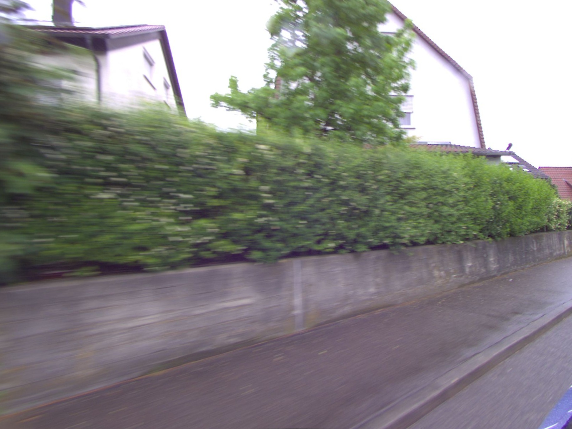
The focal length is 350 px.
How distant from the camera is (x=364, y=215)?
5.12 metres

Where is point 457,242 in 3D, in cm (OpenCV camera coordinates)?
(334, 52, 681)

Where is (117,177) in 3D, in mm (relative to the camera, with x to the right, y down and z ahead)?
(-1418, -301, 3043)

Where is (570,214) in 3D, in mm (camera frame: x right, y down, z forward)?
(10013, -4, 12171)

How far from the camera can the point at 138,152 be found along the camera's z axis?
123 inches

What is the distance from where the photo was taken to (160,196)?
3.28 metres

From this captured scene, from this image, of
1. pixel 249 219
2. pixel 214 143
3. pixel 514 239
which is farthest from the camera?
pixel 514 239

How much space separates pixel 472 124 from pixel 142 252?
51.7ft

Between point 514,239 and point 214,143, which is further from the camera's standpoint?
point 514,239

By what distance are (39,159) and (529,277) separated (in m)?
8.98

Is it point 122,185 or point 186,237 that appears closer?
point 122,185

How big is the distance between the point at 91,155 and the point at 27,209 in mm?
592

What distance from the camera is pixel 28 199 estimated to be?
2.76 metres

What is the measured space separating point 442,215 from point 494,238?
8.47 ft

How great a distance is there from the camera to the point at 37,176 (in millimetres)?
2672

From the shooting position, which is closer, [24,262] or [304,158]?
[24,262]

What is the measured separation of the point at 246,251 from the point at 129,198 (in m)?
1.46

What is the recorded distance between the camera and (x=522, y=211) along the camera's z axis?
850 centimetres

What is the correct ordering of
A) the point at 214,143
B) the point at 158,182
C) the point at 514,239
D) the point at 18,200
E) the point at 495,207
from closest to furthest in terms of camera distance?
the point at 18,200, the point at 158,182, the point at 214,143, the point at 495,207, the point at 514,239

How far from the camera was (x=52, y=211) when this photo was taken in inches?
109

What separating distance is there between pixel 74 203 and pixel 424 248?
208 inches

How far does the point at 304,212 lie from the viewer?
4259 millimetres

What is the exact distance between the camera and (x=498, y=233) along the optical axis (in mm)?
8118
